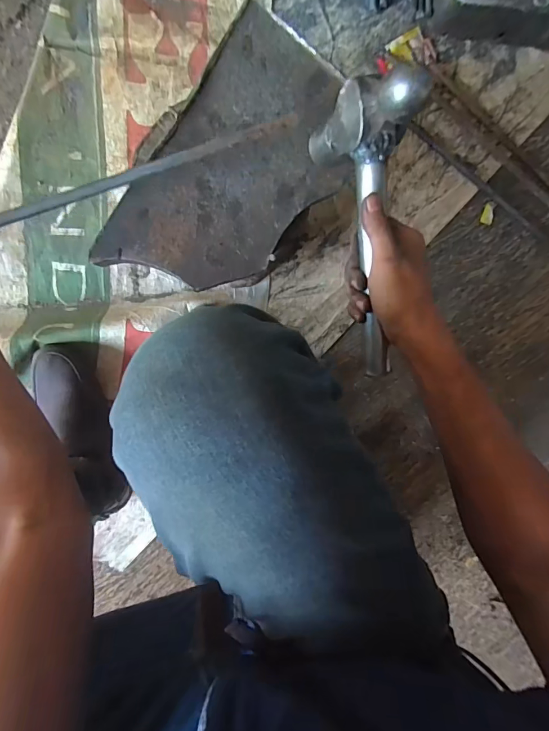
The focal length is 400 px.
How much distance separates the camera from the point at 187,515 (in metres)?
0.179

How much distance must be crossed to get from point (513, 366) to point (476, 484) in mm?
485

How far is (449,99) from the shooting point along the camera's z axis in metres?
0.676

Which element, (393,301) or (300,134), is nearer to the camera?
(393,301)

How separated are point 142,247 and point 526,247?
0.665 meters

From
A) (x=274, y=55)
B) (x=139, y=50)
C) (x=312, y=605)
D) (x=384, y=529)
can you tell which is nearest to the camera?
(x=312, y=605)

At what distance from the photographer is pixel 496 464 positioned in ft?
1.066

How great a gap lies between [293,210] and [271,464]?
12.92 inches

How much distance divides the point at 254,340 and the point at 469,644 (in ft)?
2.872

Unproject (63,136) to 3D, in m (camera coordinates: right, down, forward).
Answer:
(-0.318, -0.343, 0.595)

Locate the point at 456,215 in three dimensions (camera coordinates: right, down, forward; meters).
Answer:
(0.313, -0.259, 0.697)

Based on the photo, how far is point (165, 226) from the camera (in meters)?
0.413

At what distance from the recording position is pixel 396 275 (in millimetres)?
327

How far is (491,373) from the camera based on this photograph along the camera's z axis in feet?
2.405

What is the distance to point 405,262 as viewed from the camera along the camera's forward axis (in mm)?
327

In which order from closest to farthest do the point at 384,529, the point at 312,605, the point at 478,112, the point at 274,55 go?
the point at 312,605 < the point at 384,529 < the point at 274,55 < the point at 478,112

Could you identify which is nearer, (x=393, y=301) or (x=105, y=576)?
(x=393, y=301)

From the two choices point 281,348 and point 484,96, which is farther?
point 484,96

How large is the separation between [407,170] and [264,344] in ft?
2.039

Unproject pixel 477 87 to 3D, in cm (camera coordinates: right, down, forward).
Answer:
(33.9, -46.5, 68.1)

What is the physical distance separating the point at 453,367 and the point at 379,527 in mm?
149

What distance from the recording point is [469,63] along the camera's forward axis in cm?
67.8

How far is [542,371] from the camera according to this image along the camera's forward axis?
29.10 inches
